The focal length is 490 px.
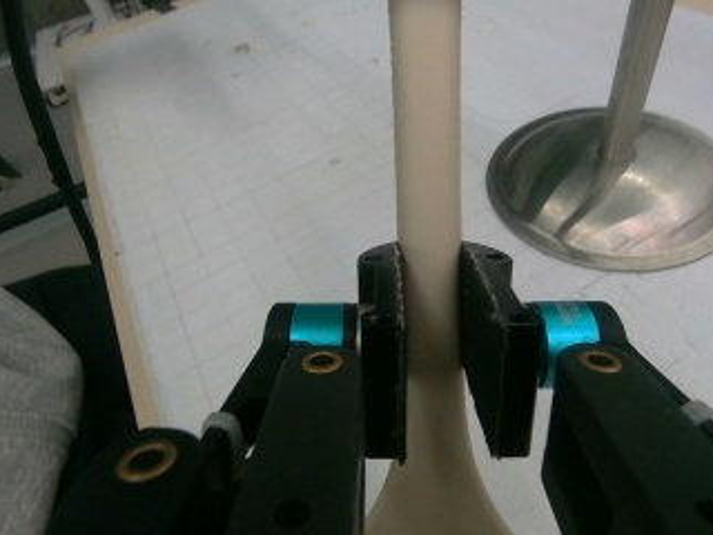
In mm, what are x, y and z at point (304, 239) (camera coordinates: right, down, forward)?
(-33, -18, 309)

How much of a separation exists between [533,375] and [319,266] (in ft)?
0.74

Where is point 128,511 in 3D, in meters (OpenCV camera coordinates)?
(-0.022, 0.023, 0.047)

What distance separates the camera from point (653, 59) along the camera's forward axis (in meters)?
0.23

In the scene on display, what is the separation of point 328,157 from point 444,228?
0.902 feet

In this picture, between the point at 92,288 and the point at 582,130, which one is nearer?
the point at 582,130

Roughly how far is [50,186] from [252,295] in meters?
1.61

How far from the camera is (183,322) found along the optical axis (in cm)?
28.6

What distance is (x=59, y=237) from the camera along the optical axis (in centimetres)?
142.0

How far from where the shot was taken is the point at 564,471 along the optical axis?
6.6 cm

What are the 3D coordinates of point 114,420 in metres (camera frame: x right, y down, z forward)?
(-0.173, 0.109, 0.355)

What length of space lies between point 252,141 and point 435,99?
0.33 m

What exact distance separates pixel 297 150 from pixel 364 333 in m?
0.32

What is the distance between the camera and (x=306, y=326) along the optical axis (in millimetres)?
81

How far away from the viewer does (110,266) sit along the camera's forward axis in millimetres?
330

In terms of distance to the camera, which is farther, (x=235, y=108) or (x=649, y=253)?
(x=235, y=108)

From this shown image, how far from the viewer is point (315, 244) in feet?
1.00

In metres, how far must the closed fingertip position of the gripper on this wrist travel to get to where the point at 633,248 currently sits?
0.19

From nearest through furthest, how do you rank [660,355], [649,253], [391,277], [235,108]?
[391,277], [660,355], [649,253], [235,108]

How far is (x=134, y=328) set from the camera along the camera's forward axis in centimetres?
29.1

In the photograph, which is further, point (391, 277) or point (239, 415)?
point (391, 277)

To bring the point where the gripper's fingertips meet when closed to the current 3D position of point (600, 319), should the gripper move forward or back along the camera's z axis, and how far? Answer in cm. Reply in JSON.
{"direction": "back", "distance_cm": 3.8}

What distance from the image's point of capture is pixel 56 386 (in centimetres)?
34.5

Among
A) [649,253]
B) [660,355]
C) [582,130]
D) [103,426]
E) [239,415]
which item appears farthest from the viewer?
[103,426]

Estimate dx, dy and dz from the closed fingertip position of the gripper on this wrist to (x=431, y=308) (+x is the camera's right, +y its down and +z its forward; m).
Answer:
(0.002, 0.003, -0.008)

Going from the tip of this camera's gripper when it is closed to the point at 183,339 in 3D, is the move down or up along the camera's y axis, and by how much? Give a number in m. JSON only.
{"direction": "down", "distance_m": 0.034}

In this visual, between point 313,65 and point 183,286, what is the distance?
26.0cm
